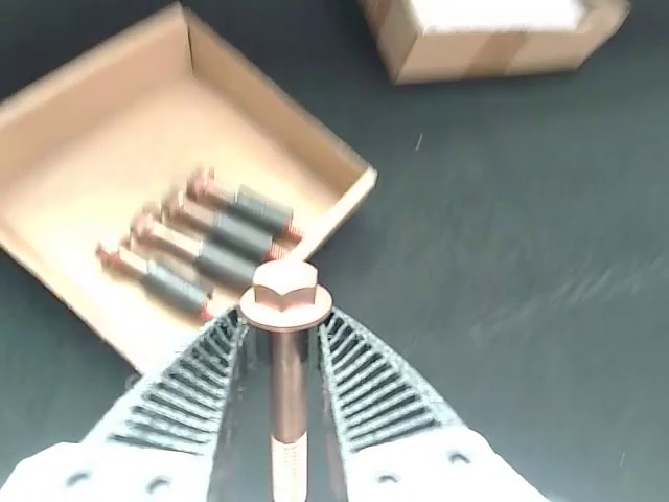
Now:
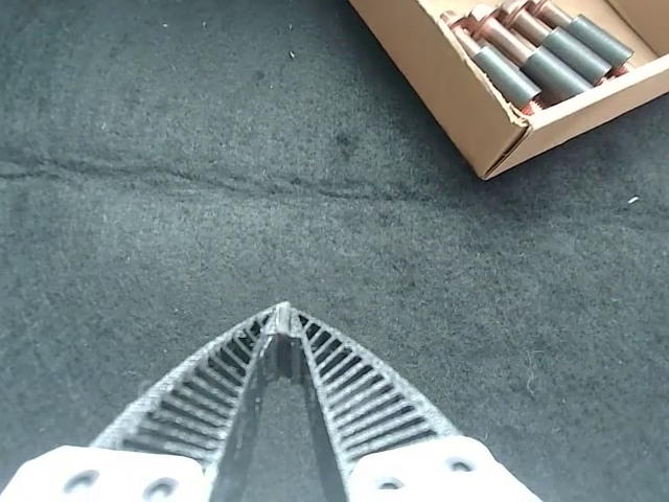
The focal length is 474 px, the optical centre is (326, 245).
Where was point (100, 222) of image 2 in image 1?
out of view
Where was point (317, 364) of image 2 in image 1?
on the gripper
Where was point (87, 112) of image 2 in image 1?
out of view
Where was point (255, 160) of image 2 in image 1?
out of view
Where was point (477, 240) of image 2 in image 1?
hidden
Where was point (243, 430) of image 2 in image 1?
on the gripper
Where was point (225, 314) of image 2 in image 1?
out of view
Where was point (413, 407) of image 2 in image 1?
on the gripper
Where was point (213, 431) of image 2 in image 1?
on the gripper
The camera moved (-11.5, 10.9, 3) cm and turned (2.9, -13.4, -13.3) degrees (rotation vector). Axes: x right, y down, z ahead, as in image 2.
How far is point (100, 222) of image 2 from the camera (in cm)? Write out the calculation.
Match in image 1: out of view, so can't triangulate
Depth by eye ≈ 17.7 cm
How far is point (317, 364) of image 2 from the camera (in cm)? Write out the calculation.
Match in image 1: it moves with the camera, so can't triangulate
Depth by eye ≈ 10.9 cm
